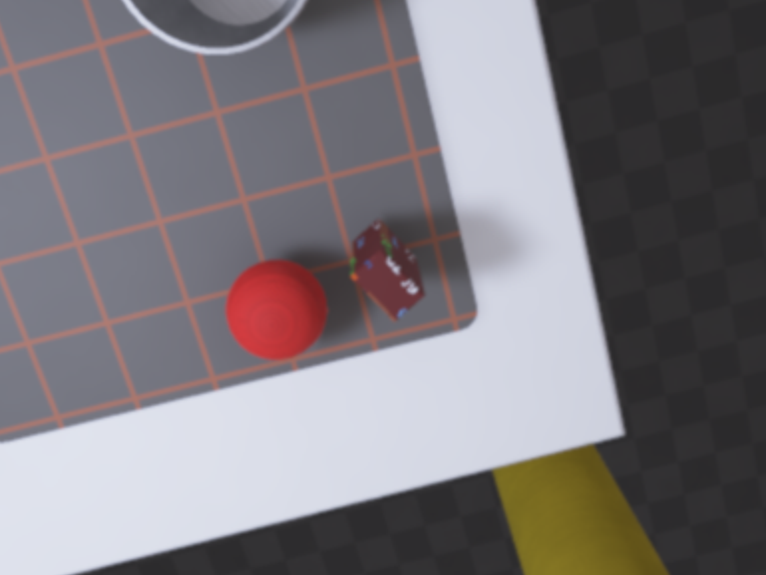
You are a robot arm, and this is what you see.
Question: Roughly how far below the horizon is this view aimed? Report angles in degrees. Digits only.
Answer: 75

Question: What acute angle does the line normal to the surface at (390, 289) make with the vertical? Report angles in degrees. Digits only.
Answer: 0

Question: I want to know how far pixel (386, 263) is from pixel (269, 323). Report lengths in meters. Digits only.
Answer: 0.058

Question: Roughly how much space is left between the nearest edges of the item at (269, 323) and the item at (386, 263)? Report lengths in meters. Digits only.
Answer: 0.020

